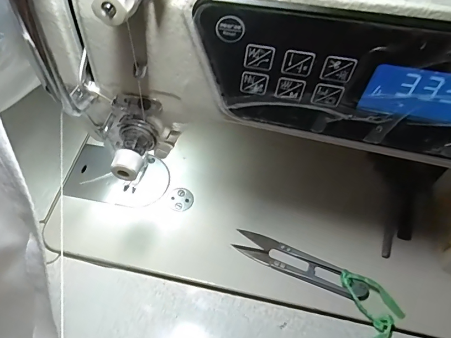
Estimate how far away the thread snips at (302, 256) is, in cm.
28.9
